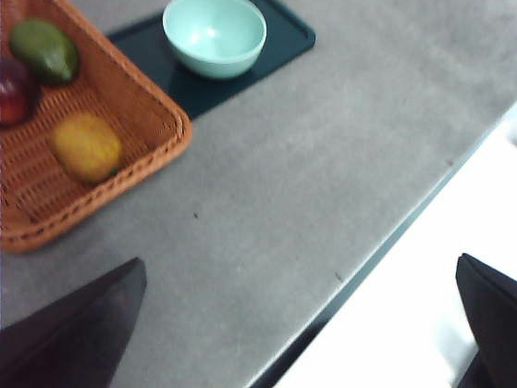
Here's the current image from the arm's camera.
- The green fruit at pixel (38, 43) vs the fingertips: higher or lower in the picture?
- Higher.
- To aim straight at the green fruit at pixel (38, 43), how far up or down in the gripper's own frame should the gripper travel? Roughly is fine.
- 4 centimetres up.
